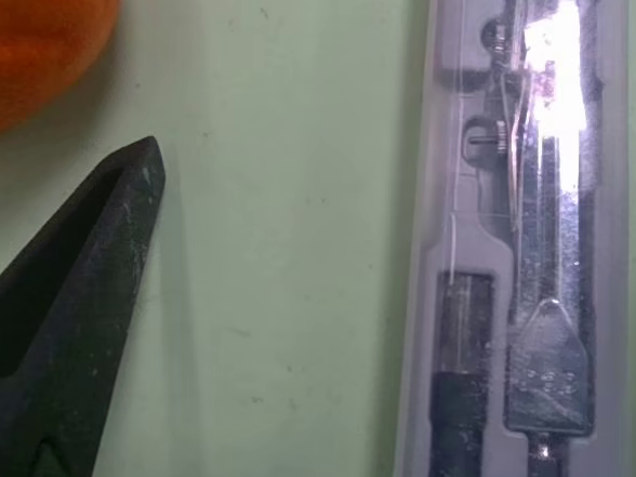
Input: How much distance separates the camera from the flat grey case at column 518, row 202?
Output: 11.6 centimeters
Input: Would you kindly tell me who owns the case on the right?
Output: Can't tell from the photo.
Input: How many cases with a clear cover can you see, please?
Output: Just one case.
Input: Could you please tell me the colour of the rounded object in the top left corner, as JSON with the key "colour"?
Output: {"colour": "orange"}
